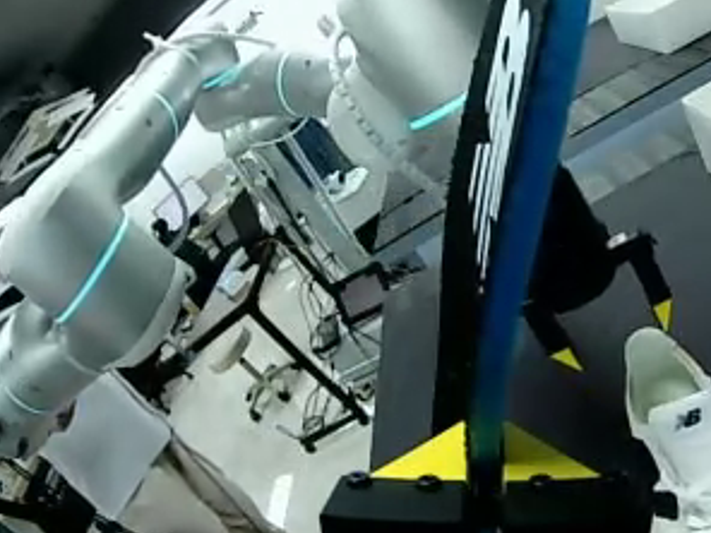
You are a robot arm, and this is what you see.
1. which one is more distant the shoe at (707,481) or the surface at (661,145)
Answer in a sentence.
Comparing how far the shoe at (707,481) and the surface at (661,145) are from the camera, the farther is the surface at (661,145).
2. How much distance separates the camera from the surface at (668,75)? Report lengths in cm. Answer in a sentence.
The surface at (668,75) lies at roughly 104.3 centimeters from the camera.
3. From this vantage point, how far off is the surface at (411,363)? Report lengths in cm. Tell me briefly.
The depth of the surface at (411,363) is 85.2 centimeters.
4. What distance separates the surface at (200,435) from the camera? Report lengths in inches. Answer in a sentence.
Looking through the camera, the surface at (200,435) is about 128.9 inches away.
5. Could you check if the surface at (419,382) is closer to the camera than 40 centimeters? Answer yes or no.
no
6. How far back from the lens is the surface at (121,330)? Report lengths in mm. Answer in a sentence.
Relative to the camera, the surface at (121,330) sits at a depth of 410 millimeters.
